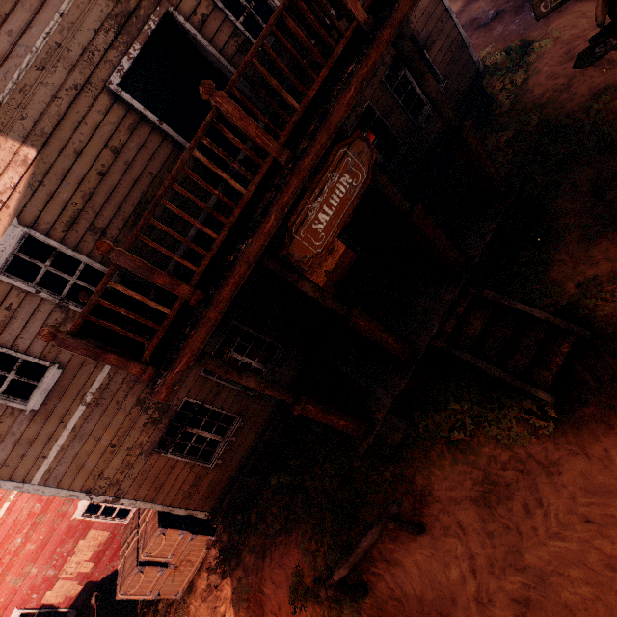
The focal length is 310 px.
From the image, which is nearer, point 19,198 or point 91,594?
point 19,198

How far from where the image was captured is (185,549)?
28.7ft

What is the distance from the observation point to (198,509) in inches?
303

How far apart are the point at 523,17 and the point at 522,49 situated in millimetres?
1951

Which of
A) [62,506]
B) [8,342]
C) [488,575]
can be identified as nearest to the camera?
[488,575]

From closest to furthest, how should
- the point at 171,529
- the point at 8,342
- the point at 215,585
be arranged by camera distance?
1. the point at 8,342
2. the point at 215,585
3. the point at 171,529

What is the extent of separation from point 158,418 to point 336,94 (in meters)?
6.85

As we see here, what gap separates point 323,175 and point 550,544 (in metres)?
5.50

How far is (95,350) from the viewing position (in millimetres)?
3158

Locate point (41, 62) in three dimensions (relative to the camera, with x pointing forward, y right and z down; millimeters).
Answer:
(4727, -4084, -3774)

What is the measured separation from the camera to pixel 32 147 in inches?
192

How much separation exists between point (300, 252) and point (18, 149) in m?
4.89

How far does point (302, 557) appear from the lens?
6.64 meters

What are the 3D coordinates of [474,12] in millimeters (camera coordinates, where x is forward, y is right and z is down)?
(12922, 6966, -12417)

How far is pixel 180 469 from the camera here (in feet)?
23.8

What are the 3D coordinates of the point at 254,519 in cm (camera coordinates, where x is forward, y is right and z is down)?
(823, -143, 562)

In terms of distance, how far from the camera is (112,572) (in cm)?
1012

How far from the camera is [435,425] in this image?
5.86 metres

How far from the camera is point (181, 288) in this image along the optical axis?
3.39 m

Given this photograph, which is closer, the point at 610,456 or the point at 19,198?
the point at 610,456

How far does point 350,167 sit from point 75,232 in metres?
4.85

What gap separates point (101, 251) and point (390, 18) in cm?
417

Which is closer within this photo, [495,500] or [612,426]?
[612,426]
